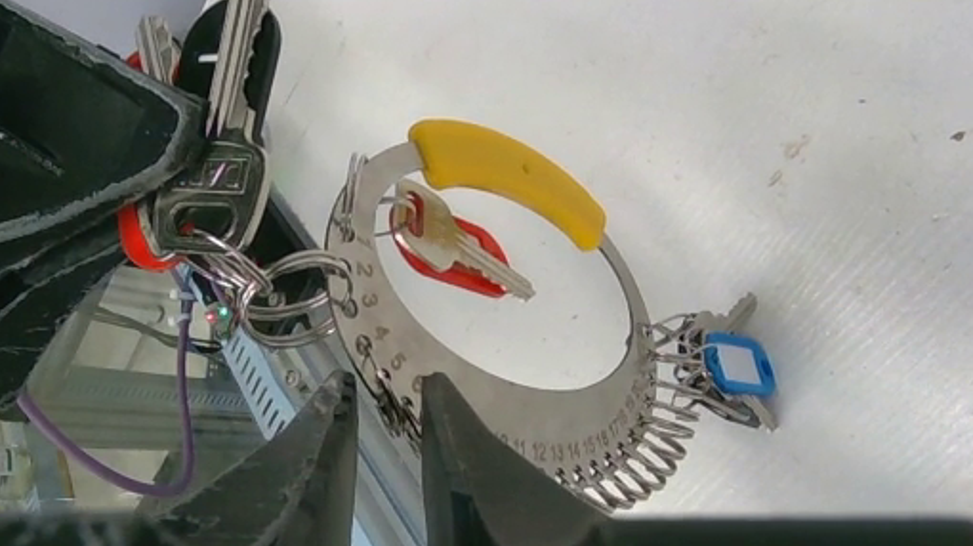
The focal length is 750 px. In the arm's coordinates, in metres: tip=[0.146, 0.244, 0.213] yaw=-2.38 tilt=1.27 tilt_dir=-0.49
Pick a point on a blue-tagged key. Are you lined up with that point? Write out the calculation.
Blue-tagged key: at (739, 363)
Where the gripper would land if lowered straight down: (613, 416)
Offset right in the picture: about 0.003 m
Offset up in the picture: about 0.025 m
Picture right, in the arm's axes = (cos(yaw), sin(yaw)) = (cos(-2.38), sin(-2.38)) = (-0.724, -0.690)
Picture up, in the arm's axes = (-sin(yaw), cos(yaw)) = (0.690, -0.724)
Move = offset right * picture right + offset up * picture up = 0.003 * (-0.724, -0.690) + 0.025 * (0.690, -0.724) = (0.015, -0.020) m
New position = tip + move = (0.146, 0.244) + (0.015, -0.020) = (0.161, 0.224) m
Length of the move = sqrt(0.015^2 + (-0.020)^2) = 0.025 m
Lined up (within 0.02 m)? 0.025 >= 0.02, so no
